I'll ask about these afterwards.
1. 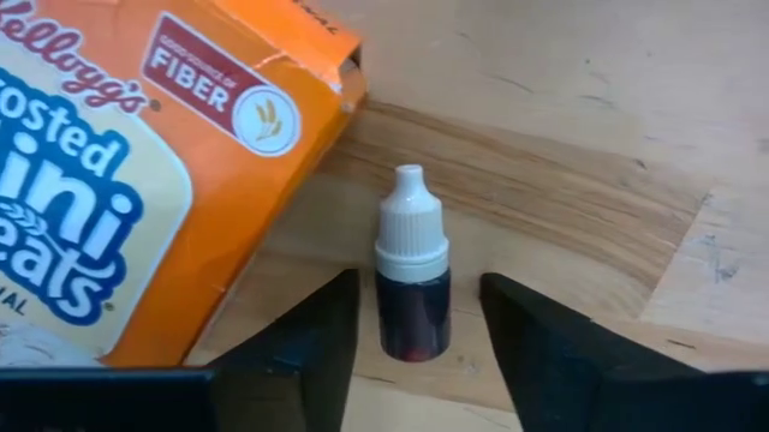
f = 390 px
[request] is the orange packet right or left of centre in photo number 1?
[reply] left
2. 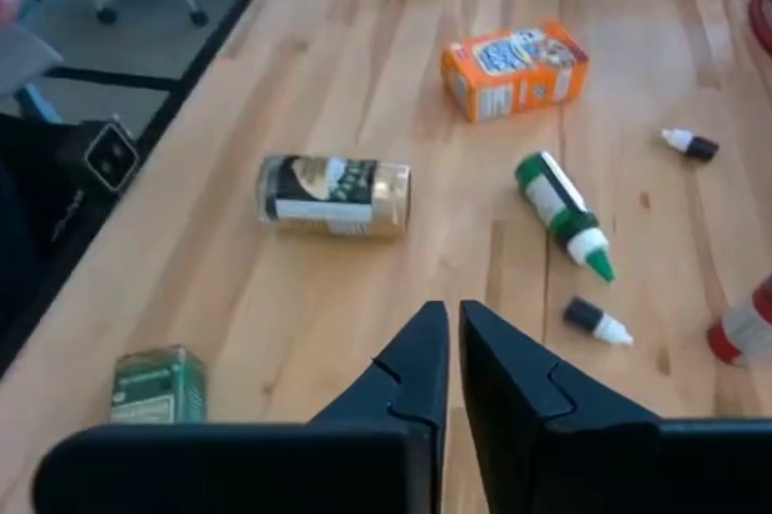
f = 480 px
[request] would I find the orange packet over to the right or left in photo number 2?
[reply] right
